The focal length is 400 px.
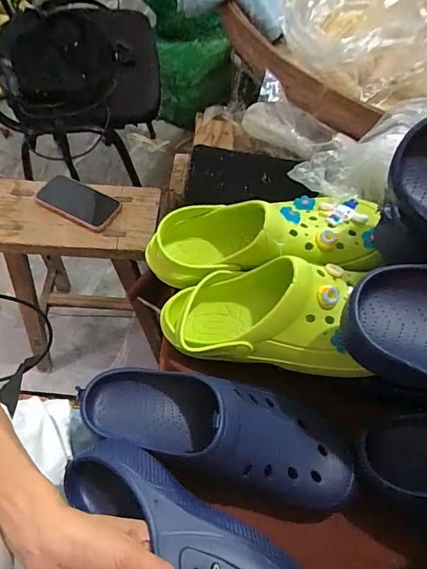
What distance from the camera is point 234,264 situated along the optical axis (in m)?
0.48

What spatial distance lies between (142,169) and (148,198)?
104.7cm

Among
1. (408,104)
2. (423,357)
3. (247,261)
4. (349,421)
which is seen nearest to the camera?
(423,357)

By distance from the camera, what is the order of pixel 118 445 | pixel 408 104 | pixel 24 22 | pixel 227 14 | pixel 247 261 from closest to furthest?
pixel 118 445, pixel 247 261, pixel 408 104, pixel 227 14, pixel 24 22

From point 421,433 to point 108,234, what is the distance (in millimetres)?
617

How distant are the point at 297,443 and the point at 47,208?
0.67 m

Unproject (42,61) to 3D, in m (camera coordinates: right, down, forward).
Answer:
(-0.511, -0.641, 1.275)

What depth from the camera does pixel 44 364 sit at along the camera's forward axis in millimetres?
1168

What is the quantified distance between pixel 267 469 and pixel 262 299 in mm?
203

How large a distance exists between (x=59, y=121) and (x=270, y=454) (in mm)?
999

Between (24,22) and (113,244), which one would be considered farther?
(24,22)

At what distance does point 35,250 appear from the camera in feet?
2.56

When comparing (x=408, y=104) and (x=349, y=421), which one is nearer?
(x=349, y=421)

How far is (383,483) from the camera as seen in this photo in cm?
35.9

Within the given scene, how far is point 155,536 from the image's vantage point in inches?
11.46

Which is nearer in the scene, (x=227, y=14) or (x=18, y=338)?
(x=227, y=14)

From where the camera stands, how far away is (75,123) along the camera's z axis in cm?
105.5

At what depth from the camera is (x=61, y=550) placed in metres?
0.24

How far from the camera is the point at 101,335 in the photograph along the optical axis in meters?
1.22

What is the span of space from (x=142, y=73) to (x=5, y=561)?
1243mm

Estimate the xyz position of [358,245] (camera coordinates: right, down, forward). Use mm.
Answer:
(159, -38, 471)

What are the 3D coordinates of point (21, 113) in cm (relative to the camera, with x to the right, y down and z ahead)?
(-49.5, -42.6, 108.2)

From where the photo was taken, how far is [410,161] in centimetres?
39.2
